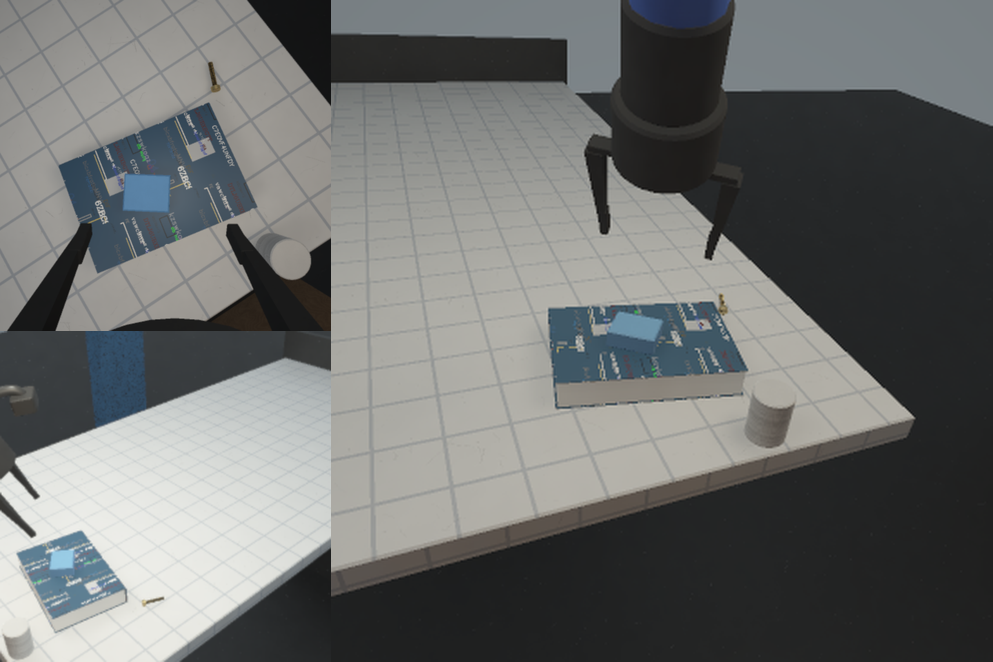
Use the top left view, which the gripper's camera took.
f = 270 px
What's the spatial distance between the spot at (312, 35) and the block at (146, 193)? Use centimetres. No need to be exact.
132 centimetres
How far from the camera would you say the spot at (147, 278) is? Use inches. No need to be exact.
12 inches
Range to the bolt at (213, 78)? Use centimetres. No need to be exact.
34 centimetres
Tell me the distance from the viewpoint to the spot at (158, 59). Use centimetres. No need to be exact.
35 centimetres
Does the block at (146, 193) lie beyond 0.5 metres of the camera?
no
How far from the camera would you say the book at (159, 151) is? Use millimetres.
303 millimetres
